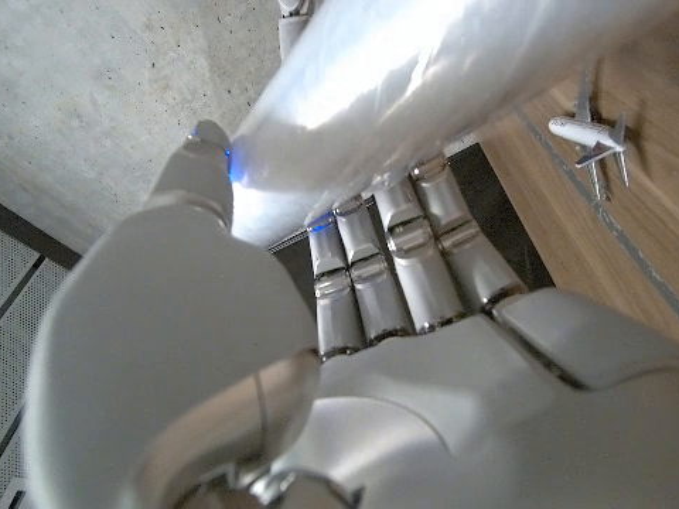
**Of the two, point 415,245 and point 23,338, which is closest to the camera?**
Point 415,245

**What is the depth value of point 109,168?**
Approx. 1.057 m

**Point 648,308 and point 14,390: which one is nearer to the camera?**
Point 648,308

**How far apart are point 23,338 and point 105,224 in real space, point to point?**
Approx. 0.440 m

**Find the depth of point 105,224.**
Approx. 1.209 m

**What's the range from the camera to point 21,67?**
Approx. 0.856 m

